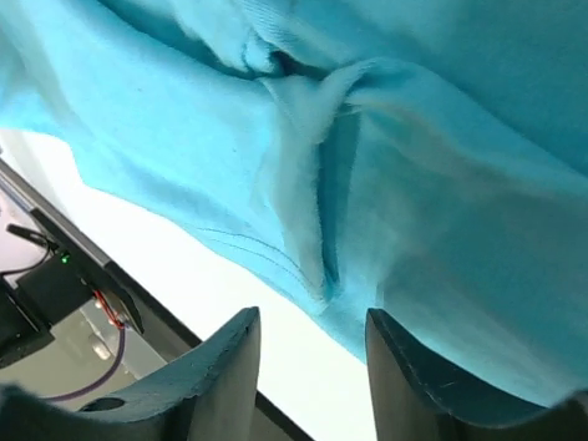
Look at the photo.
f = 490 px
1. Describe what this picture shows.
A rumpled blue cloth lies on a white surface in front of two dark gripper fingers, with some cables and dark equipment at the left.
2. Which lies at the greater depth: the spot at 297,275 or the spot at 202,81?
The spot at 297,275
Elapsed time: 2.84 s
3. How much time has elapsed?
The elapsed time is 2.84 s.
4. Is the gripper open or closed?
The gripper is open, with a gap between its two fingers.
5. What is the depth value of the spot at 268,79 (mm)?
109 mm
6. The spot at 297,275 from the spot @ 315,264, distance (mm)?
19 mm
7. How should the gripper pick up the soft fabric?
Pinch a raised fold gently.
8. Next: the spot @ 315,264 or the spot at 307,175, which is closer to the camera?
The spot at 307,175
